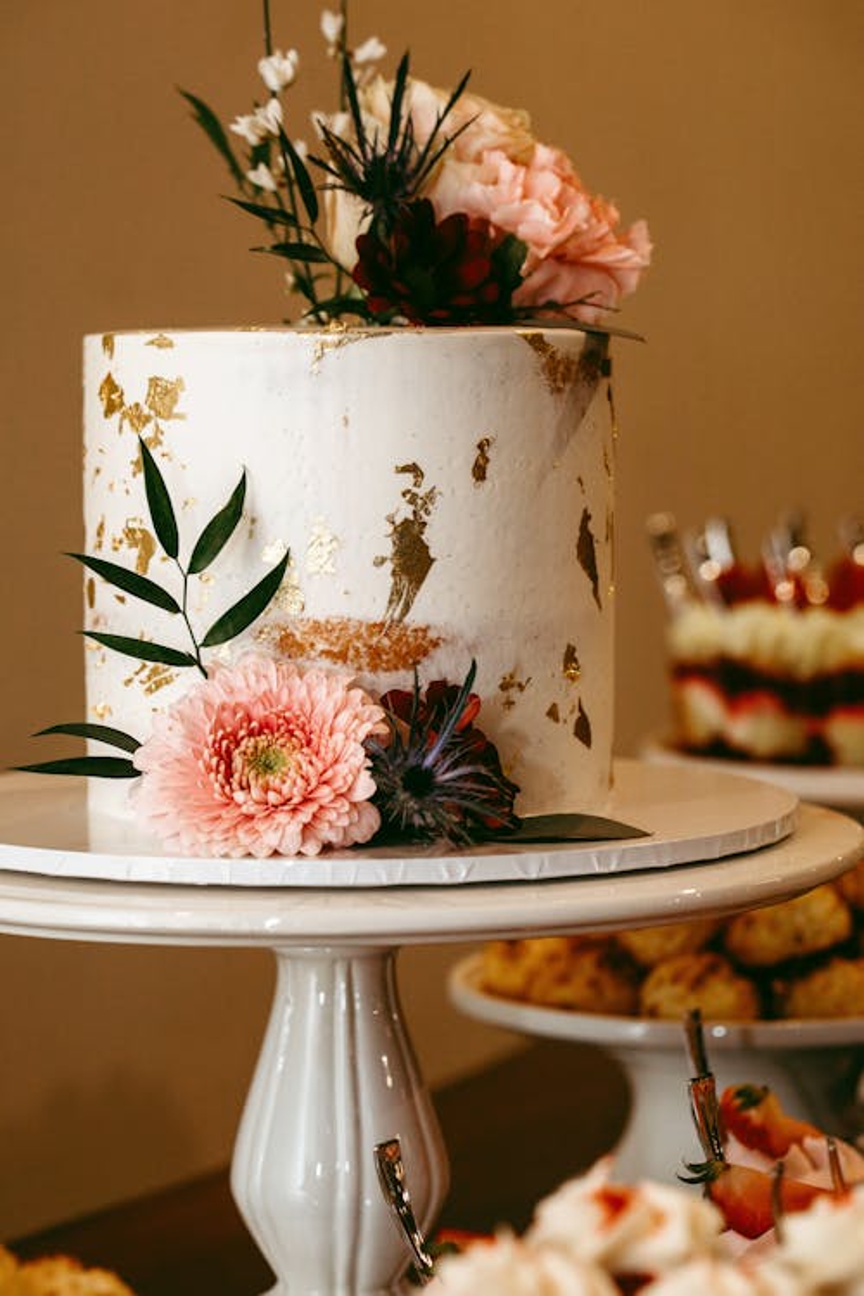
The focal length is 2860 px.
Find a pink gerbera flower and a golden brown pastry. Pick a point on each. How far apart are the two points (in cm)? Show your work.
Pink gerbera flower: at (261, 764), depth ≈ 80.7 cm
Golden brown pastry: at (790, 928), depth ≈ 122.6 cm
Offset in the image plane ≈ 22.0 cm
Depth offset = 122.6 − 80.7 = 41.9 cm
Total distance = √(offset in the image plane² + depth offset²) = √(22.0² + 41.9²) = 47.3 cm
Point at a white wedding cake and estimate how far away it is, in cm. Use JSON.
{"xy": [370, 519], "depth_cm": 85.1}
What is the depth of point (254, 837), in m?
0.80
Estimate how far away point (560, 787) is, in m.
0.89
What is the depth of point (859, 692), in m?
1.44
